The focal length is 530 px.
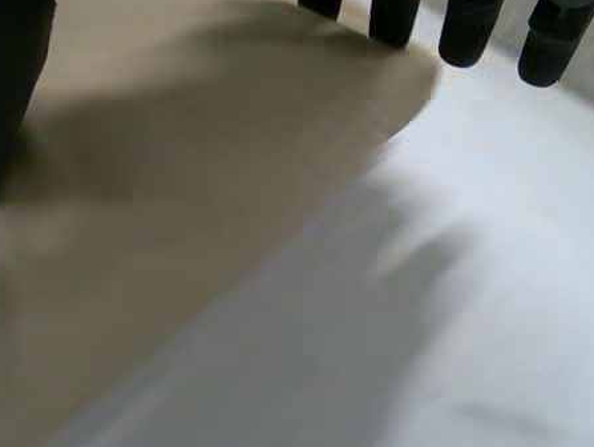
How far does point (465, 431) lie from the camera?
148mm

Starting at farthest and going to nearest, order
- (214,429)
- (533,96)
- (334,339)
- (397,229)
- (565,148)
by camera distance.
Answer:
1. (533,96)
2. (565,148)
3. (397,229)
4. (334,339)
5. (214,429)

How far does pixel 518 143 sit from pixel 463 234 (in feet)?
0.519

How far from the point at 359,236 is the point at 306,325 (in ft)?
0.183

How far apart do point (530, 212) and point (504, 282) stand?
7.8 cm

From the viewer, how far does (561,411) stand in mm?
168

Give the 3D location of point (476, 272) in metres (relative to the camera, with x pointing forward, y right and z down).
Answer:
(0.215, 0.074, 0.020)

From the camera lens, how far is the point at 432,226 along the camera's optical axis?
23.0 cm

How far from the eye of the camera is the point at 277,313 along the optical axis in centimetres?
16.3

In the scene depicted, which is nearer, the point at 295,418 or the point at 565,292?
the point at 295,418

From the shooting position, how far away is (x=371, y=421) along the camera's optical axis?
14.0 cm

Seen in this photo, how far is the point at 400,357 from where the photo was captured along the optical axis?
6.41 inches

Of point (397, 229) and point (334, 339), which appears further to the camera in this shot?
point (397, 229)

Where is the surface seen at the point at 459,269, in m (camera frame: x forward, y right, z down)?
(0.211, 0.066, 0.019)

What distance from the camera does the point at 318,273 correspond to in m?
0.182

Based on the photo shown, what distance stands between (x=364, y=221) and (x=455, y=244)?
4.3cm

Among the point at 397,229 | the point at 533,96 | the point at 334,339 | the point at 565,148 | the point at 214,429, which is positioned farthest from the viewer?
the point at 533,96

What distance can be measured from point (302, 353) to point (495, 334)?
78 millimetres

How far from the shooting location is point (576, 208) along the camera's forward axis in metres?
0.306

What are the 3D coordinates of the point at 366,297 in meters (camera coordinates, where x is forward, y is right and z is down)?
(0.180, 0.024, 0.026)

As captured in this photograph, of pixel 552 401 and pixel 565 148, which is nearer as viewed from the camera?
pixel 552 401

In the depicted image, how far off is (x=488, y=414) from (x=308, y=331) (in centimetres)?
6.0

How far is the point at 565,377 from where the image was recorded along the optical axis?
18.2 centimetres
